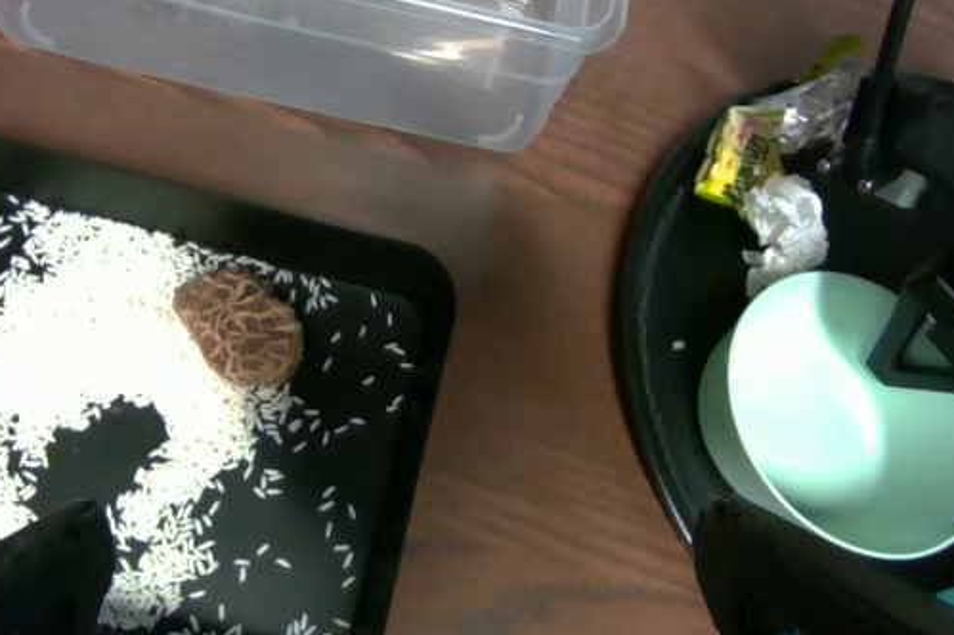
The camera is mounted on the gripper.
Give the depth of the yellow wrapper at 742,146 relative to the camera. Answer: The range from the camera to the yellow wrapper at 742,146 is 12.7 inches.
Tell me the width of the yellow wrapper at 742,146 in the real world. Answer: The width of the yellow wrapper at 742,146 is 1.5 inches.
